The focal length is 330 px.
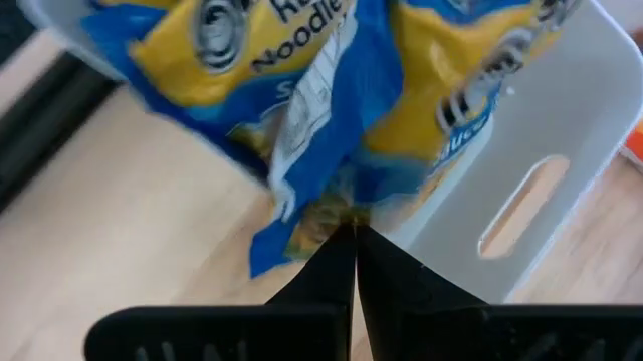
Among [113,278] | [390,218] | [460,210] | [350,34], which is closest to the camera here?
[350,34]

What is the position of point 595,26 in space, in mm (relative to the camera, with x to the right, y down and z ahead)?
(108, -63, 129)

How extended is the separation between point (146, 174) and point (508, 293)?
7.29 inches

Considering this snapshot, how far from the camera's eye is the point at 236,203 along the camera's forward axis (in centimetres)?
18.7

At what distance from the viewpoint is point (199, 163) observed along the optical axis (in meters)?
0.18

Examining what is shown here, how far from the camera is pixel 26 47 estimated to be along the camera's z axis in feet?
0.55

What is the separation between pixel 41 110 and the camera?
16.4 centimetres

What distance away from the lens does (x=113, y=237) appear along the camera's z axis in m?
0.18

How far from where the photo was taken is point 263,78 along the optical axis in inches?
4.28

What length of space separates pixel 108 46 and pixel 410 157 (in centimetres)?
8.4

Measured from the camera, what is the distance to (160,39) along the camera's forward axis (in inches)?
3.47

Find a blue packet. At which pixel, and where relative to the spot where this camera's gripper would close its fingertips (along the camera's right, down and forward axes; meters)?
(302,111), offset (-0.015, -0.037, -0.029)

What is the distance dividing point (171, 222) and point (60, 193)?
60 mm

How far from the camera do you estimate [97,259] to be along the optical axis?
17.7 centimetres

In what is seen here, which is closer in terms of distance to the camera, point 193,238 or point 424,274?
point 424,274

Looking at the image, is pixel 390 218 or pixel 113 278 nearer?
pixel 390 218

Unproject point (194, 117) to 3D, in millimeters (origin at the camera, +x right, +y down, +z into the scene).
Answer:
(-43, -22, 108)

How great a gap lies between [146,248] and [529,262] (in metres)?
0.19
